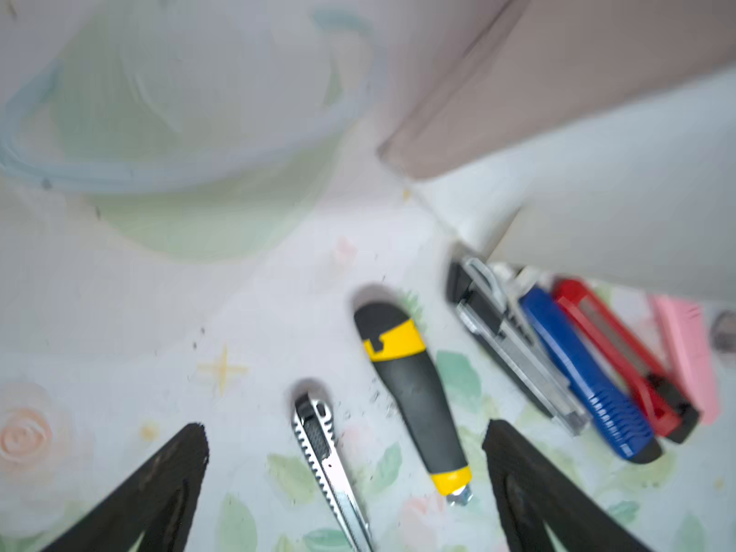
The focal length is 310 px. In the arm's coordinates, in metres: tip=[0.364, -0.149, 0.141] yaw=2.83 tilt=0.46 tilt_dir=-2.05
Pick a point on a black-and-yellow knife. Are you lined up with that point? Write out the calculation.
Black-and-yellow knife: at (414, 397)
Going straight down, the gripper lands at: (335, 340)
Error right in the image ≈ 0.053 m
Error up in the image ≈ -0.033 m
Image right, in the arm's axes = (cos(yaw), sin(yaw)) = (cos(2.83), sin(2.83)) = (-0.952, 0.307)
Image up, in the arm's axes = (-sin(yaw), cos(yaw)) = (-0.307, -0.952)
Move = error right × image right + error up × image up = 0.053 × (-0.952, 0.307) + (-0.033) × (-0.307, -0.952) = (-0.040, 0.048) m
Target = tip + move = (0.364, -0.149) + (-0.040, 0.048) = (0.324, -0.101) m
Length of the move = √((-0.040)² + 0.048²) = 0.062 m
Lined up (within 0.02 m)? 0.062 ≥ 0.02, so no
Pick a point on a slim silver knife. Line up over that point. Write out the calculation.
Slim silver knife: at (328, 463)
Going straight down, the gripper lands at: (335, 340)
Error right in the image ≈ -0.006 m
Error up in the image ≈ -0.080 m
Image right, in the arm's axes = (cos(yaw), sin(yaw)) = (cos(2.83), sin(2.83)) = (-0.952, 0.307)
Image up, in the arm's axes = (-sin(yaw), cos(yaw)) = (-0.307, -0.952)
Move = error right × image right + error up × image up = -0.006 × (-0.952, 0.307) + (-0.080) × (-0.307, -0.952) = (0.030, 0.074) m
Target = tip + move = (0.364, -0.149) + (0.030, 0.074) = (0.394, -0.075) m
Length of the move = √(0.030² + 0.074²) = 0.080 m
Lined up to begin with (within 0.02 m)? 0.080 ≥ 0.02, so no
